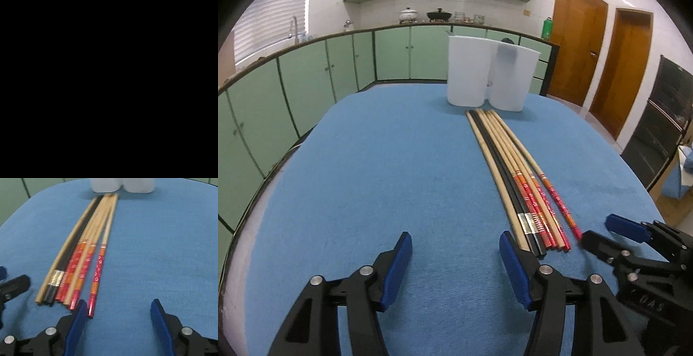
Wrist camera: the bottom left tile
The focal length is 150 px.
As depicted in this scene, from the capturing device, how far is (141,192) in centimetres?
26.8

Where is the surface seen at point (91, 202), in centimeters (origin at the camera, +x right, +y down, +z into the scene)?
(-3.4, -11.9, 25.6)

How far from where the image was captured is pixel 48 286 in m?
0.149

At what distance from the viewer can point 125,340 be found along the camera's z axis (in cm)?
10.9

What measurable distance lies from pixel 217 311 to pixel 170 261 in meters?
0.073

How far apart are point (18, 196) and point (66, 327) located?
4.896 ft

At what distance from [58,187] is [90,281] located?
38.2 centimetres

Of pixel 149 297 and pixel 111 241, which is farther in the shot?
pixel 111 241

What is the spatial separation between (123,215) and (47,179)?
1518 mm

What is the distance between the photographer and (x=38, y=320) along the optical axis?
0.428 feet

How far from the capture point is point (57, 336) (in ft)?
0.243

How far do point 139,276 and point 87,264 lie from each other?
58 millimetres

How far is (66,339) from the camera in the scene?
7.4cm

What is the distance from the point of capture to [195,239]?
16.6 centimetres

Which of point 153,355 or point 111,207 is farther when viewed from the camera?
point 111,207

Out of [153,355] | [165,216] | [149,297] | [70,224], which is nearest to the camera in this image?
[153,355]

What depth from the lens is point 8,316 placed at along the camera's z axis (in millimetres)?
137

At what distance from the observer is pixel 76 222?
0.751 ft

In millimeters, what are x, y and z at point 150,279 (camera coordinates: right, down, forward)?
(41, 12, 141)

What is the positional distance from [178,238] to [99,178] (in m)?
0.208

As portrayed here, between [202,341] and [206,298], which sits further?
[206,298]

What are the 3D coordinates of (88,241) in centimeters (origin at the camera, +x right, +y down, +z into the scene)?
(-2.6, -3.3, 18.5)

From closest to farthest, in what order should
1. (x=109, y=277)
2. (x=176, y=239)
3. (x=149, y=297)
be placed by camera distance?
(x=149, y=297), (x=109, y=277), (x=176, y=239)
